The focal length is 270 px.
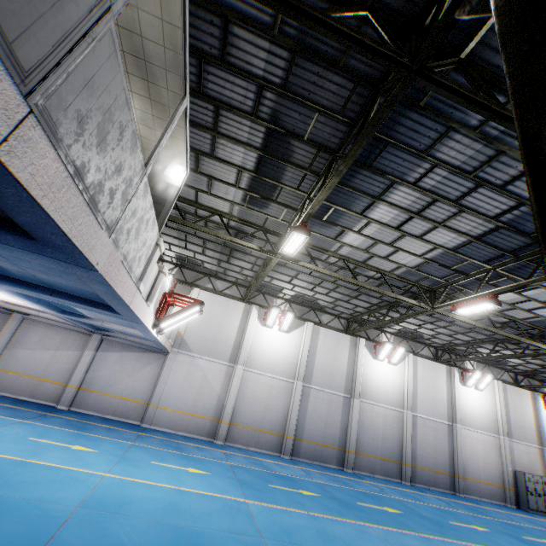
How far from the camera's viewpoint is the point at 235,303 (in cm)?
1786

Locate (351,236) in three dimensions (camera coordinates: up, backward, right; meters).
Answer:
(1.43, -10.75, 3.07)

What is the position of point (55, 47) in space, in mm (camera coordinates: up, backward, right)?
(1527, -1848, -1475)

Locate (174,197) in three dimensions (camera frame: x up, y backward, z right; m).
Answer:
(1.70, -6.14, -2.21)

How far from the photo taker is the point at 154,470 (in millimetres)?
8609

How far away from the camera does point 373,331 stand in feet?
65.6

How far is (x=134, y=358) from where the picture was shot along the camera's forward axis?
1538cm

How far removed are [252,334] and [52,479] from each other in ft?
37.9

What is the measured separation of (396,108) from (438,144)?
1.46 m

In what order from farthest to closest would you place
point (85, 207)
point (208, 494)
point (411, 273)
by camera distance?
point (411, 273), point (208, 494), point (85, 207)

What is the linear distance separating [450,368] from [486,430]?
4.66m

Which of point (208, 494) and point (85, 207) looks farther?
point (208, 494)

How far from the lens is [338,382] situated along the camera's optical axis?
17.9 meters

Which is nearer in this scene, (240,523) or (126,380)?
(240,523)

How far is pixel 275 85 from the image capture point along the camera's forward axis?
20.4ft

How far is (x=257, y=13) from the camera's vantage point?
16.8 feet

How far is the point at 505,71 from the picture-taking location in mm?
2232

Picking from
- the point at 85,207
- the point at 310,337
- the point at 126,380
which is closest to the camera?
the point at 85,207

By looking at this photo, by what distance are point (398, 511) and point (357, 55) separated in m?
15.1

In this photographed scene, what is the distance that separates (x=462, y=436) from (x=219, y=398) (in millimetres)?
17148

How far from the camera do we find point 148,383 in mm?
15148

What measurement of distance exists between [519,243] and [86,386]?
1992 centimetres

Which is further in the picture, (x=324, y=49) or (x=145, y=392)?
(x=145, y=392)
